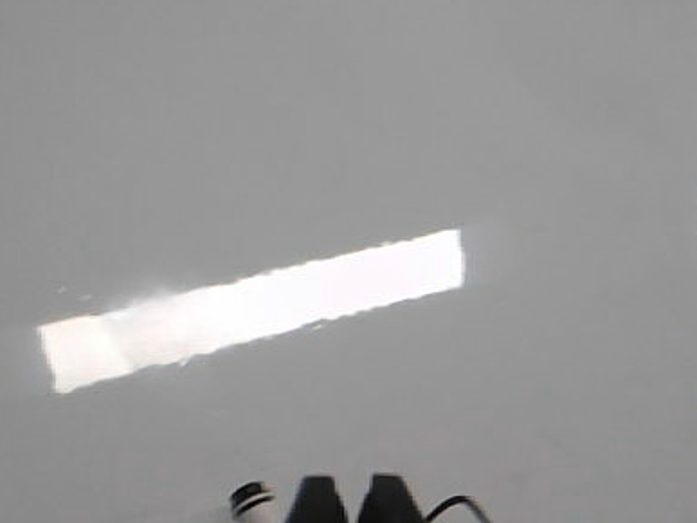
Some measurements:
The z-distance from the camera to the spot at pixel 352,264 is 40.6 cm.
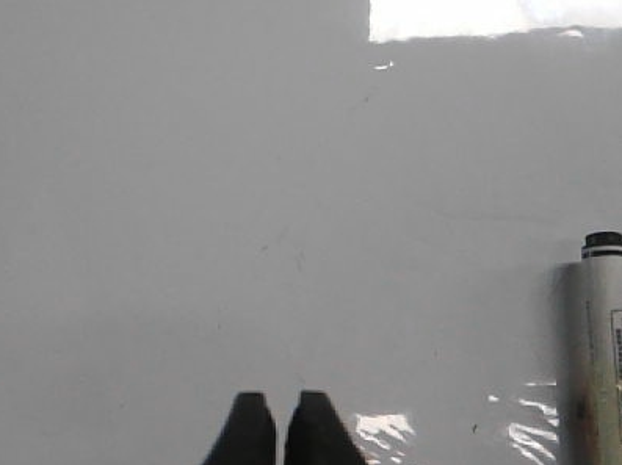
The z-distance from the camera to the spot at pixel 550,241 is 29.7 cm.
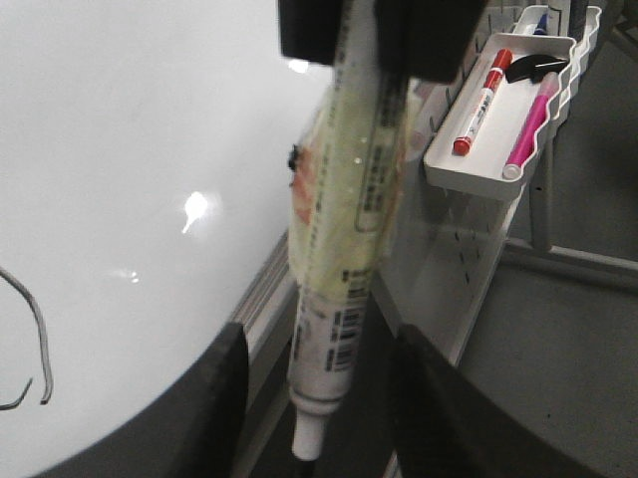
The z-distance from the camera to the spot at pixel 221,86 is 23.9 cm.
